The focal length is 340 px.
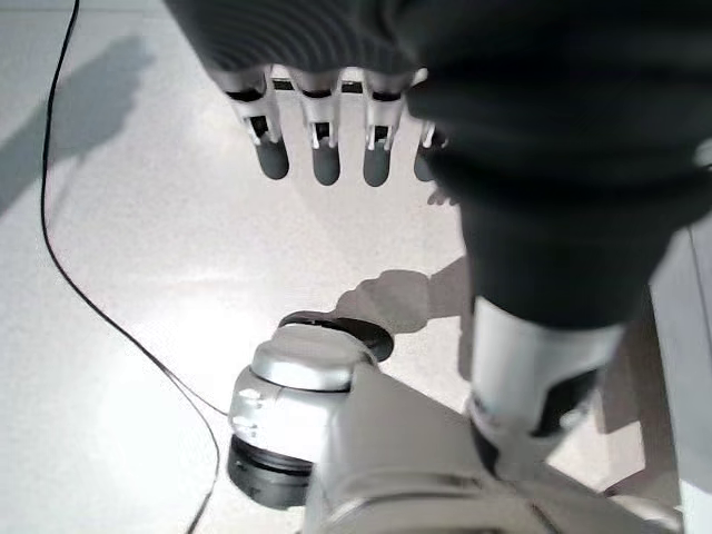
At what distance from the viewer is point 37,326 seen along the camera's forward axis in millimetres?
556

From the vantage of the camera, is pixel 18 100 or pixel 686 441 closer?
pixel 686 441

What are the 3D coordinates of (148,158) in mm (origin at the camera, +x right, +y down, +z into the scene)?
(-363, -245, 614)

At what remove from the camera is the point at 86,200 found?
1.955ft

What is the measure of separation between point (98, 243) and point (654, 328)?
955mm

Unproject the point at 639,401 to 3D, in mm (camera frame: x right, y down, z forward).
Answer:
(476, 175, 568)

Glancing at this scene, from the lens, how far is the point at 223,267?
1.918ft

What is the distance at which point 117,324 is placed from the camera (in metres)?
0.561

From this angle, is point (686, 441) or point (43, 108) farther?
point (43, 108)

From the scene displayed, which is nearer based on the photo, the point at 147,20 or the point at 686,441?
the point at 686,441

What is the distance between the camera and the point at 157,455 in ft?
1.730

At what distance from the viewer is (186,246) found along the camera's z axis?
58.9cm

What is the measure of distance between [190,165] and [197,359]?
1.137 ft

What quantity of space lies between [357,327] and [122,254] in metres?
0.418

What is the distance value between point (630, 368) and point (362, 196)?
544 millimetres

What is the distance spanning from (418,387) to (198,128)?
1.995 feet

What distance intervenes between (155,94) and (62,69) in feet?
0.596

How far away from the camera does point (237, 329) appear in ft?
1.859

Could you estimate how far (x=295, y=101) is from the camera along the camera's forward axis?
64.8 cm

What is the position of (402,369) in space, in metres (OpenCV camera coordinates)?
(0.086, 0.126, 0.572)

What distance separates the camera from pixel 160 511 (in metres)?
0.514
